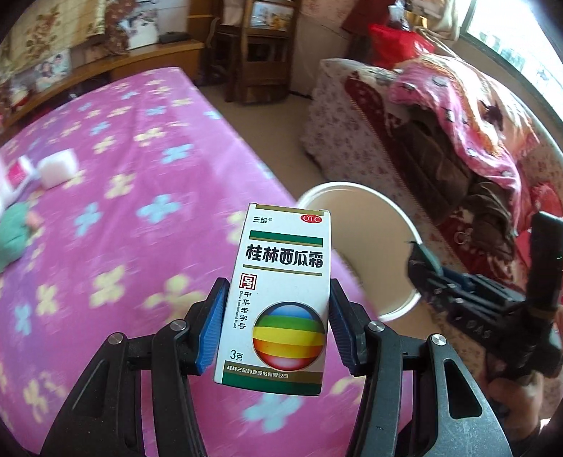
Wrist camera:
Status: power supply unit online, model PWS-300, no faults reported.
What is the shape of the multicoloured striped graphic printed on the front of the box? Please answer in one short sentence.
The striped graphic is round.
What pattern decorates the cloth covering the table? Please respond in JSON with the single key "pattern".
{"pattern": "floral"}
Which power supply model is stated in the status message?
Model PWS-300
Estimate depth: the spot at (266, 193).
24.6 centimetres
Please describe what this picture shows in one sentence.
A gripper with dark fingers holds a white box with Chinese lettering in front of a covered table, with a patterned sofa and a second gripper visible to the right.
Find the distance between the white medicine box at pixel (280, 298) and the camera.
10.4 centimetres
